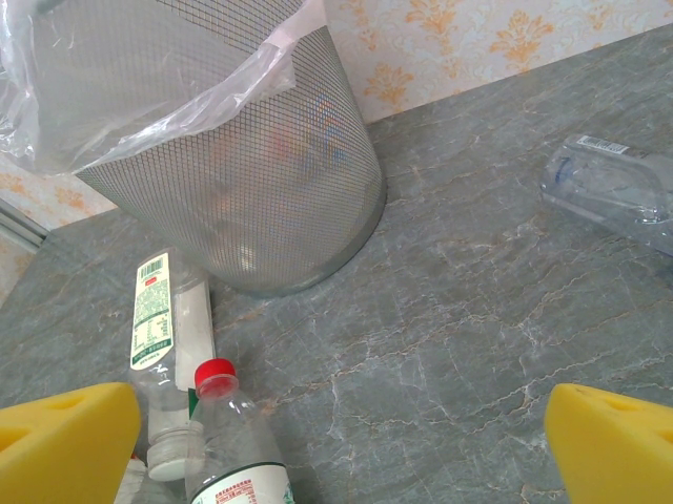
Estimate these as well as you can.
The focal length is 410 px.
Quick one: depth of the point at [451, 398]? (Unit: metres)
Roughly 0.276 m from the viewpoint.
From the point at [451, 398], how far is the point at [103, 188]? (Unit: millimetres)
I'd say 282 mm.
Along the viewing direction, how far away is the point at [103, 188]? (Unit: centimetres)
The point at [103, 188] sits about 28.8 cm away.
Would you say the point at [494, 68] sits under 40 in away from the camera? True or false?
true
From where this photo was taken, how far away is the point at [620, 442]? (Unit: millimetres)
That's 70 mm.
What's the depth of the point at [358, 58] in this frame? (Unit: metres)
Estimated at 0.453 m.
